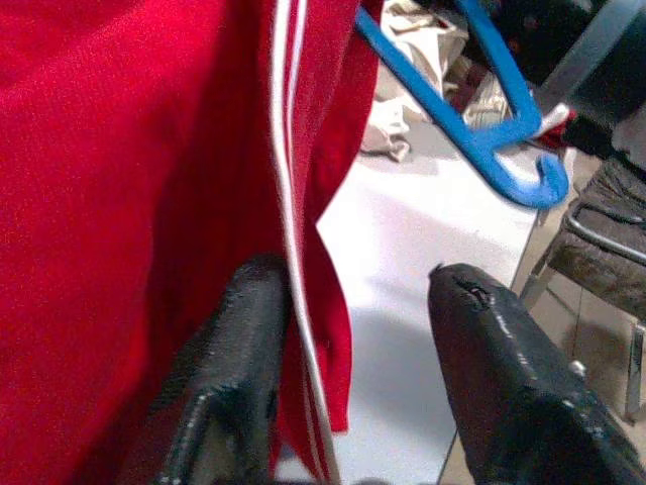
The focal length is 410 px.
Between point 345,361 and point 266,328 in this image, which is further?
point 345,361

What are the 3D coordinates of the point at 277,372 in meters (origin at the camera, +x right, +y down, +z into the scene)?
(-0.009, 0.024, 0.075)

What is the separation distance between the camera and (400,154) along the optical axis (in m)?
0.436

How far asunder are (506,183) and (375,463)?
15.6cm

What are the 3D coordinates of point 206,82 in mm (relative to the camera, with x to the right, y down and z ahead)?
(-29, -39, 97)

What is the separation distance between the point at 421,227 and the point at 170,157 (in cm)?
27.9

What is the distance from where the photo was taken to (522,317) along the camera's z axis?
0.071 meters

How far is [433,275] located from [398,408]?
0.469ft

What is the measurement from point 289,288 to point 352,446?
0.145 metres

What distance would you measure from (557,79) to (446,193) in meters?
0.272

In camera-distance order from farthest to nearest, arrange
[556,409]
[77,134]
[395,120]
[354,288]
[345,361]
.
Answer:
[395,120] → [354,288] → [345,361] → [77,134] → [556,409]

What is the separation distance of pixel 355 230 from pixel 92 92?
0.260 meters

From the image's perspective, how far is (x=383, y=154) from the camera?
44.6cm

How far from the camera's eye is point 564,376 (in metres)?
0.061

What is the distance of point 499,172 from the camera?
9.5 cm

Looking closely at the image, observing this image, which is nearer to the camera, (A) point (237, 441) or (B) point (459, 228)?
(A) point (237, 441)

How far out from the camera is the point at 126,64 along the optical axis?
86mm

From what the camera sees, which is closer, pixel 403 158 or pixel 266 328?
pixel 266 328

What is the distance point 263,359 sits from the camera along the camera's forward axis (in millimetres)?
67

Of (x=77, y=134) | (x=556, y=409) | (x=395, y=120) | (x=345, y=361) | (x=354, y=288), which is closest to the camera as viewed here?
(x=556, y=409)

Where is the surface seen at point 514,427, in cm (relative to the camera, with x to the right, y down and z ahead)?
(2.8, 2.7, 6.0)

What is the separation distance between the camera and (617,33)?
0.123 m

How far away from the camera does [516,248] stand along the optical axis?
355 millimetres
